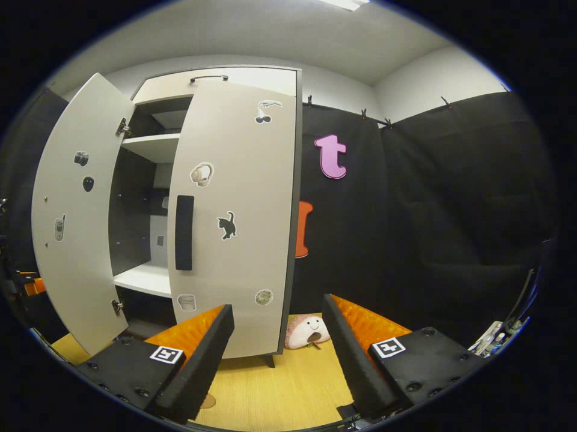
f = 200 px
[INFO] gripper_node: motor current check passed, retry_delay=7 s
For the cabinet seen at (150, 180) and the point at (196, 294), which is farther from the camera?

The cabinet seen at (150, 180)

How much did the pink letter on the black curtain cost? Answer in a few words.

Can't tell from the photo

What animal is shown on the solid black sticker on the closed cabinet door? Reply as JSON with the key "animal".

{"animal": "cat"}

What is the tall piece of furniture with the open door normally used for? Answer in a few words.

Storing things

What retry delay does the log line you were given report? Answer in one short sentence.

The log line reports a retry delay of 7 s.

